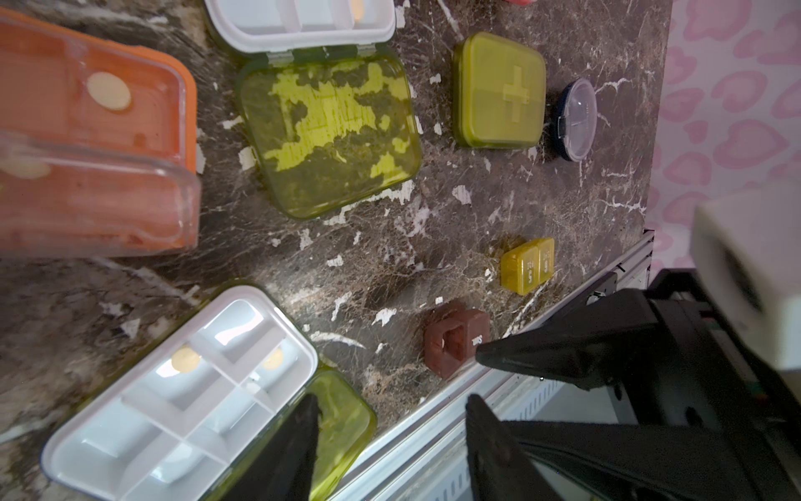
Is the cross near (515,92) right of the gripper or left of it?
right
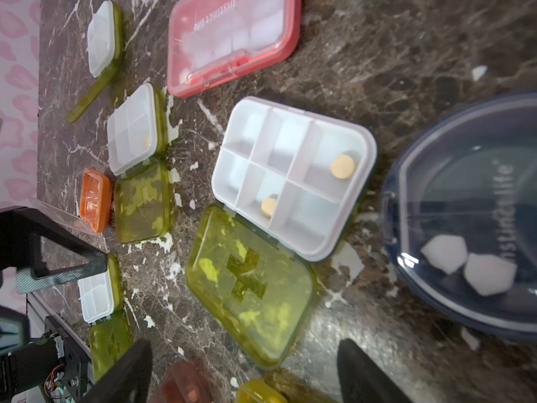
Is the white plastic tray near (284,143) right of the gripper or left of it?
right
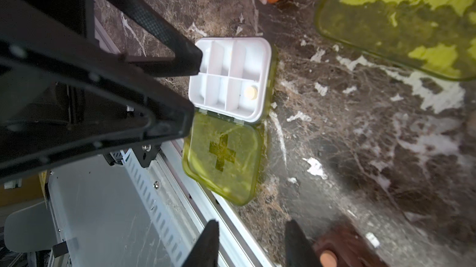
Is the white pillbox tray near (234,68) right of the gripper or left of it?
left
